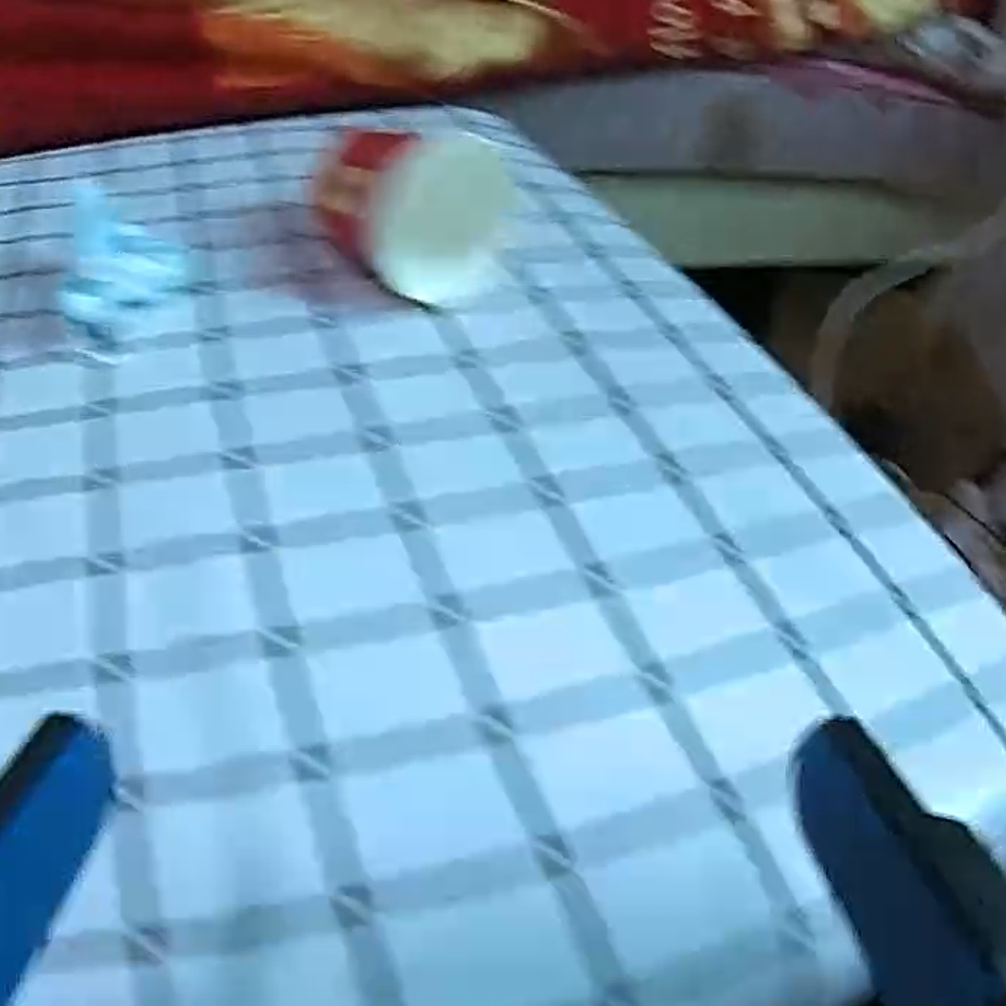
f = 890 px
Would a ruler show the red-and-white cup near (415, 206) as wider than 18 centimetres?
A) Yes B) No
B
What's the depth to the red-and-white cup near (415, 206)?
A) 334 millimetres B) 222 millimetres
A
